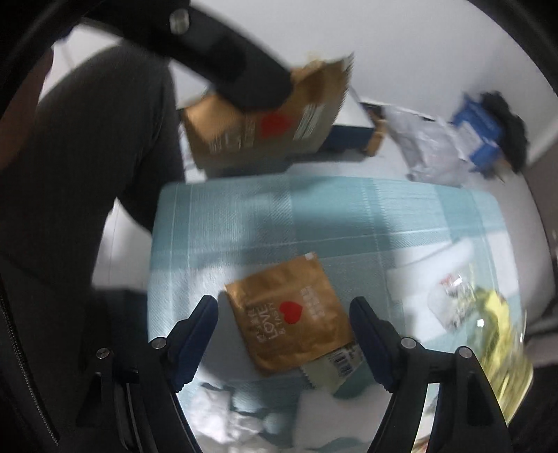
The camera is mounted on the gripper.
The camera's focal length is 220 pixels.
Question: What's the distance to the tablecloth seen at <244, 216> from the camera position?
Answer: 14.2 centimetres.

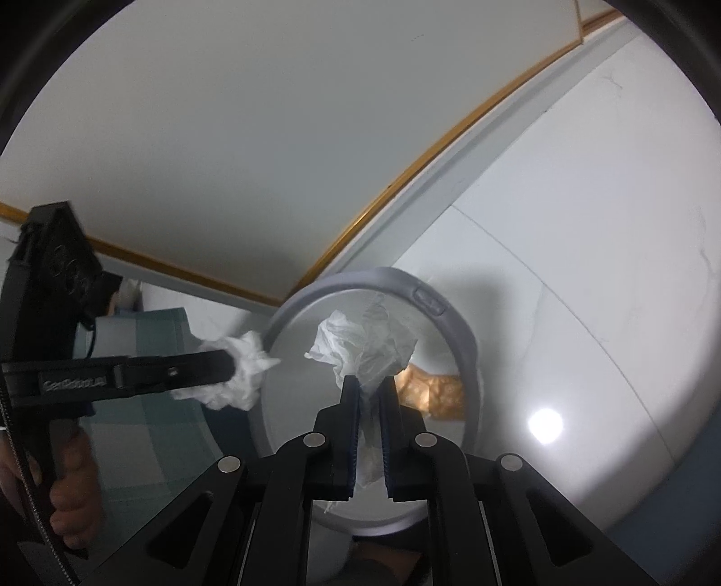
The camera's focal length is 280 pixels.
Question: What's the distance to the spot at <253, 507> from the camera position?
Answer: 6.0 centimetres.

